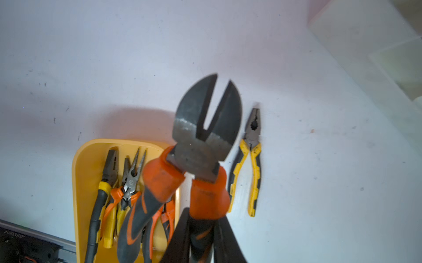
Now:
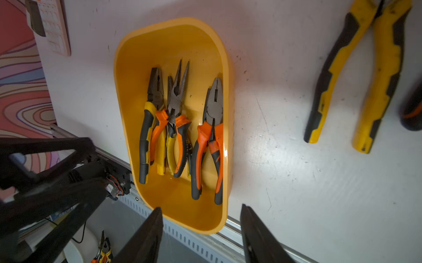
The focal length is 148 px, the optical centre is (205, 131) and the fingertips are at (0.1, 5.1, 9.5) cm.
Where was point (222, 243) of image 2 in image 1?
out of view
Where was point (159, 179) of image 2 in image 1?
[106, 254]
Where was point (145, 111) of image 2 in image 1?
[99, 191]
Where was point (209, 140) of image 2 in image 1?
[161, 213]
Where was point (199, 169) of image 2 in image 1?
[152, 240]
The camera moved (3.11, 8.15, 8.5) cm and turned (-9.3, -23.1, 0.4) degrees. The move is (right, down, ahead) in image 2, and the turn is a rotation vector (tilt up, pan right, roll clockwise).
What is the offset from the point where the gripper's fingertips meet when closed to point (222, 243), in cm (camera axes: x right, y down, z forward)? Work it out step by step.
In image 1: out of view, so can't triangulate
Depth ≈ 28.0 cm
Right of the camera ≈ 3.4 cm
Down from the camera ≈ 19.9 cm
From the fingertips = (right, down, depth) - fingertips = (3.4, 19.9, 28.0) - (0.1, 5.1, 9.5) = (3.3, 14.8, 18.5) cm
Between the fingers? no
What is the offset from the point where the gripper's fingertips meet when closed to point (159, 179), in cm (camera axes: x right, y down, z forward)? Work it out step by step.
In image 1: (106, 254)
Lens distortion: small, but non-square pixels can throw off triangulation
Depth ≈ 28.4 cm
Right of the camera ≈ -8.8 cm
Down from the camera ≈ 8.7 cm
From the fingertips = (right, down, depth) - fingertips = (-8.8, 8.7, 28.4) - (0.1, 5.1, 9.5) = (-8.9, 3.6, 18.9) cm
Between the fingers? no
